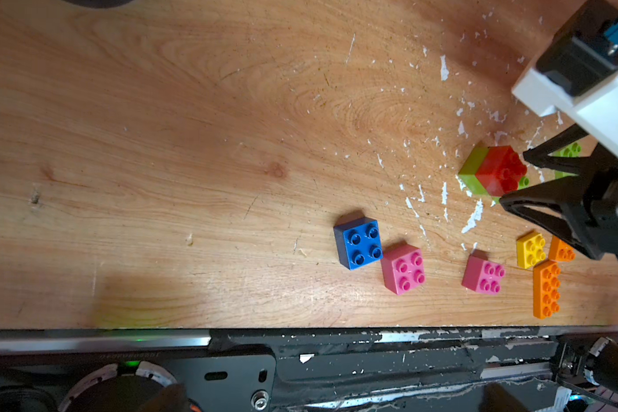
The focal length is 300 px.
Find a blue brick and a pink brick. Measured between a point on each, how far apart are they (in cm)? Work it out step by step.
Blue brick: pixel (358, 234), depth ≈ 22.9 cm
Pink brick: pixel (402, 264), depth ≈ 25.1 cm
Difference in the image plane ≈ 4.6 cm
Depth difference = 25.1 - 22.9 = 2.2 cm
Straight-line distance = √(difference in the image plane² + depth difference²) = √(4.6² + 2.2²) = 5.1 cm
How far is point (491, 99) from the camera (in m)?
0.29
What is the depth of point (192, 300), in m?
0.21
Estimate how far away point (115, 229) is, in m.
0.18
